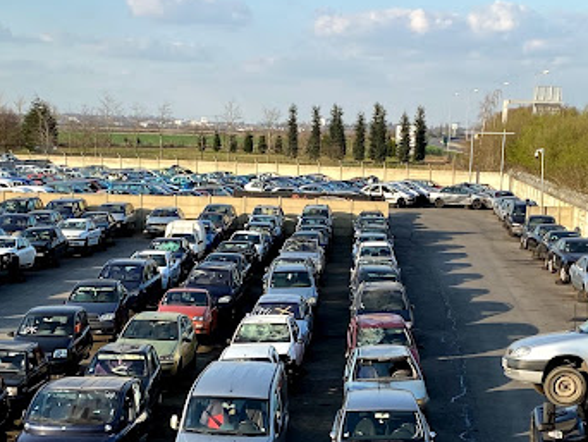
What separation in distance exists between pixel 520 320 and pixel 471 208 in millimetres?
35362

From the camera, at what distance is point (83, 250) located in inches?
1776

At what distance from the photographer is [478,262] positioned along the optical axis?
146ft

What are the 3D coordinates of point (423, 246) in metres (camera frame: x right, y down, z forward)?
(5.83, 1.17, 49.09)

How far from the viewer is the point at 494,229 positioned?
185ft

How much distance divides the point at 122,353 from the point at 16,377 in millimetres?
2125

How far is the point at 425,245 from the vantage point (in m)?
49.7

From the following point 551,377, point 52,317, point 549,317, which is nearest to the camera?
point 551,377

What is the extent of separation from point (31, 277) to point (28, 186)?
3659 centimetres

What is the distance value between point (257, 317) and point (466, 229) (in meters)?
32.6

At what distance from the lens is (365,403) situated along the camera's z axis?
1661 cm

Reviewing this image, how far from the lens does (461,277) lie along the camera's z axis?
40.3 m

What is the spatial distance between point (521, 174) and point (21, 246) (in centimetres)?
4763

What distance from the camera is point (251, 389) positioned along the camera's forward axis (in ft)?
55.9

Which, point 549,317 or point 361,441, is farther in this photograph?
point 549,317

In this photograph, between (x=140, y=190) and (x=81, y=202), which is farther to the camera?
(x=140, y=190)

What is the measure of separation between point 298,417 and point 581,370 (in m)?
7.42

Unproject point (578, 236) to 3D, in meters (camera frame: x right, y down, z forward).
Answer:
(11.08, 0.61, 42.61)

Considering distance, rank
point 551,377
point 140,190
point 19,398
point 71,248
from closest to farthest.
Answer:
point 551,377
point 19,398
point 71,248
point 140,190

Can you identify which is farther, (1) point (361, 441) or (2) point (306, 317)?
(2) point (306, 317)

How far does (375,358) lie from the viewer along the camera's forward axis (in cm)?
2080

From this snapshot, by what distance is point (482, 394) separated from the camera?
23.3m

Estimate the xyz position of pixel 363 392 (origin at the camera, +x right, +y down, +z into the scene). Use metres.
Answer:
(1.11, 2.74, 17.25)
